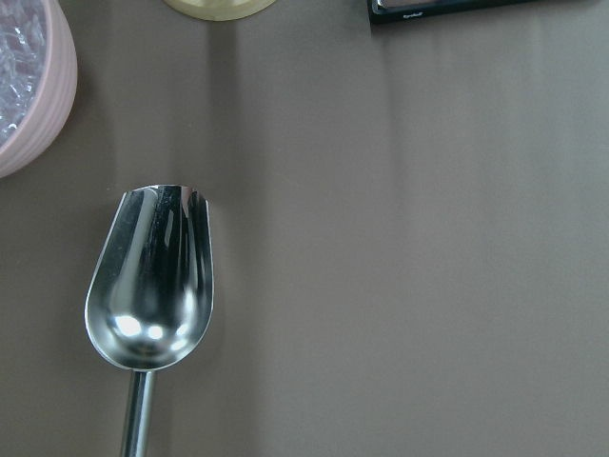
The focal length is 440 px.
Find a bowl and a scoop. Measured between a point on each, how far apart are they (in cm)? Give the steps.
Bowl: at (53, 89), depth ≈ 30.3 cm
Scoop: at (148, 307), depth ≈ 34.5 cm
Difference in the image plane ≈ 16.5 cm
Depth difference = 34.5 - 30.3 = 4.2 cm
Total distance = √(difference in the image plane² + depth difference²) = √(16.5² + 4.2²) = 17.0 cm
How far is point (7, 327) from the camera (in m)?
0.382
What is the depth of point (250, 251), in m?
0.379
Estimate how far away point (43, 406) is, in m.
0.379
